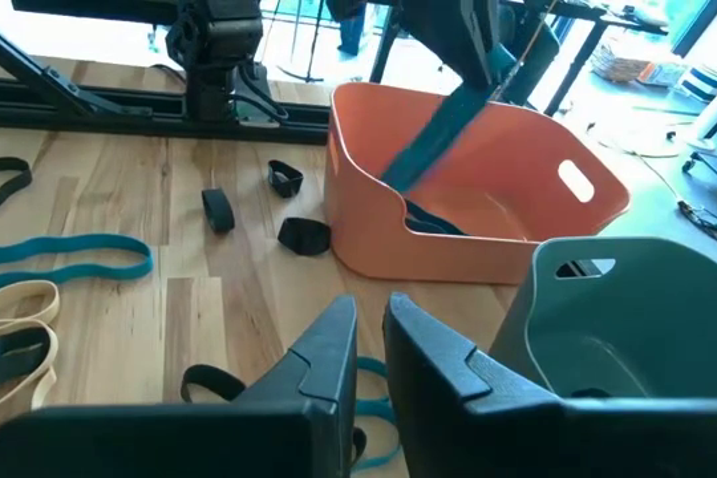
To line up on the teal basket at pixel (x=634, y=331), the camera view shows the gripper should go down.
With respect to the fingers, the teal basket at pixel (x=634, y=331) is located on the right.
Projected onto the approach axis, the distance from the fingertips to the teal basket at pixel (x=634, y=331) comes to 0.233 metres.
